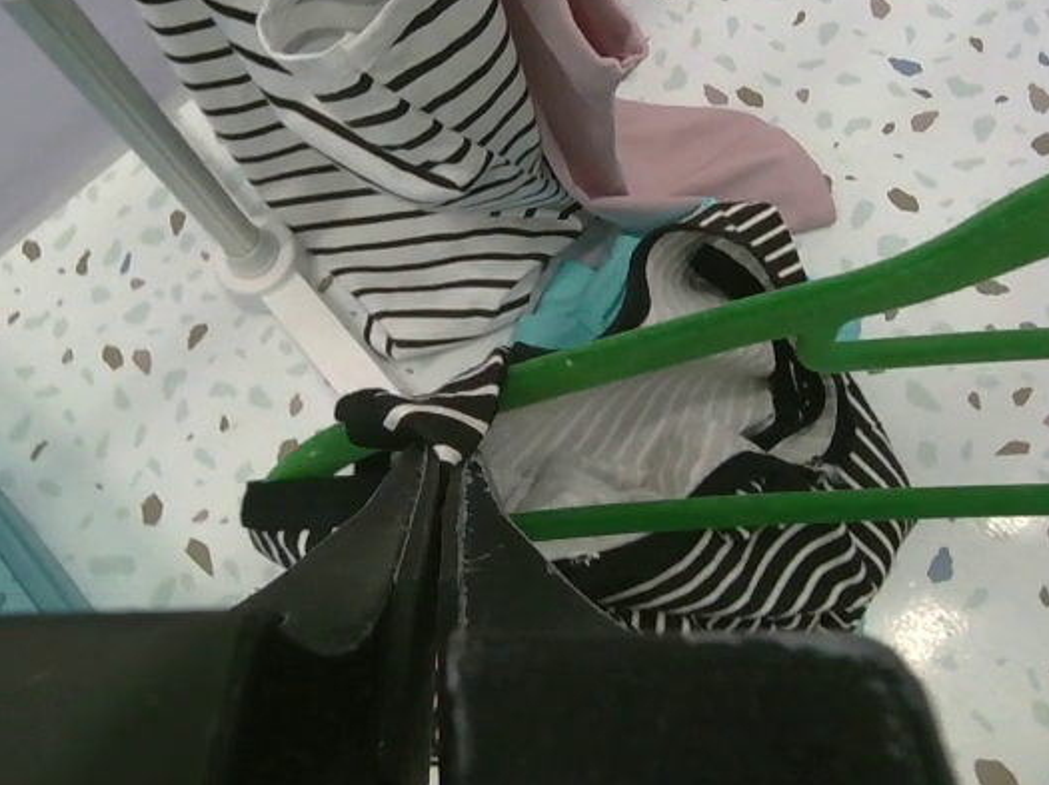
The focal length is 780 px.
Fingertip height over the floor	30.8 cm
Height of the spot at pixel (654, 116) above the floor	1.7 cm
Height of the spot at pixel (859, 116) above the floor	0.0 cm
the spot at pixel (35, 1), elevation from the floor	25.2 cm
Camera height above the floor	45.2 cm
